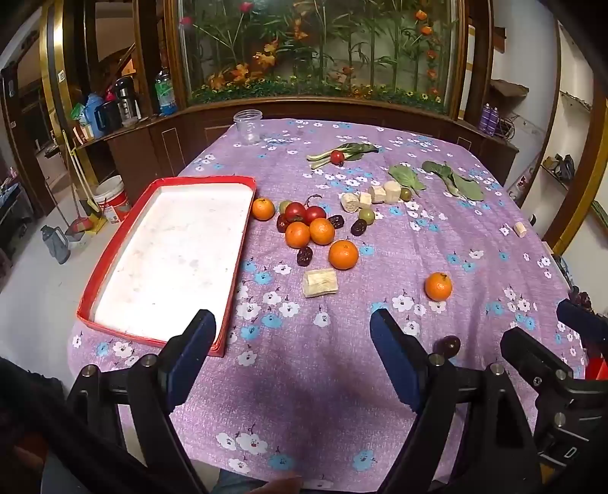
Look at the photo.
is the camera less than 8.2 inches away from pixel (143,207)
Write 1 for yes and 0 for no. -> 0
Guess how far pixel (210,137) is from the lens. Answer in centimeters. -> 136.4
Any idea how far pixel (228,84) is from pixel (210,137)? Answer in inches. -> 14.9
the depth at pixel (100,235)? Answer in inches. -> 59.5
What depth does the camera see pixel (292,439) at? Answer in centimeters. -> 14.8
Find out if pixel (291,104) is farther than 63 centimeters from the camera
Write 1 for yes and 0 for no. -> 1
